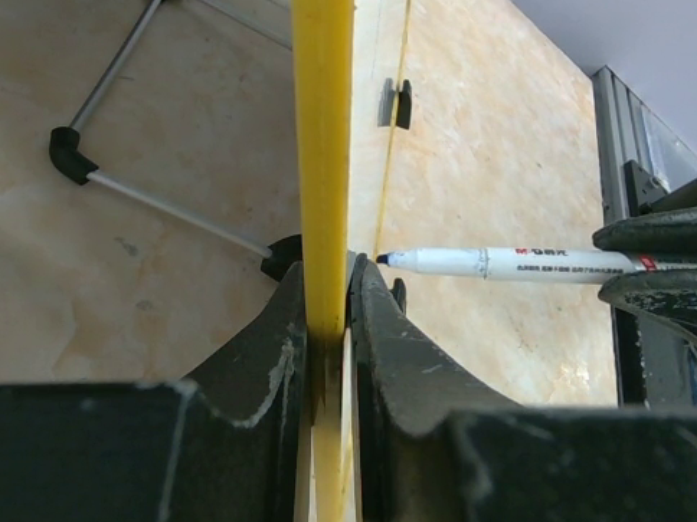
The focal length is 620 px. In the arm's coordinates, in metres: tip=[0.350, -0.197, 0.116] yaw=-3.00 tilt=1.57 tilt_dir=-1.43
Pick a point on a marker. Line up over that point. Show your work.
Marker: at (559, 266)
Spot straight below the gripper: (165, 419)
Offset right in the picture ≈ 0.069 m
Offset up in the picture ≈ 0.019 m
Picture right, in the arm's axes = (cos(yaw), sin(yaw)) = (cos(-3.00), sin(-3.00)) = (-0.990, -0.141)
Picture up, in the arm's axes = (-sin(yaw), cos(yaw)) = (0.141, -0.990)
Move = offset right × picture right + offset up × picture up = 0.069 × (-0.990, -0.141) + 0.019 × (0.141, -0.990) = (-0.066, -0.029) m
Target = tip + move = (0.350, -0.197) + (-0.066, -0.029) = (0.284, -0.226) m
Length of the move = √((-0.066)² + (-0.029)²) = 0.072 m
Lined up already (within 0.02 m)? 0.072 ≥ 0.02, so no
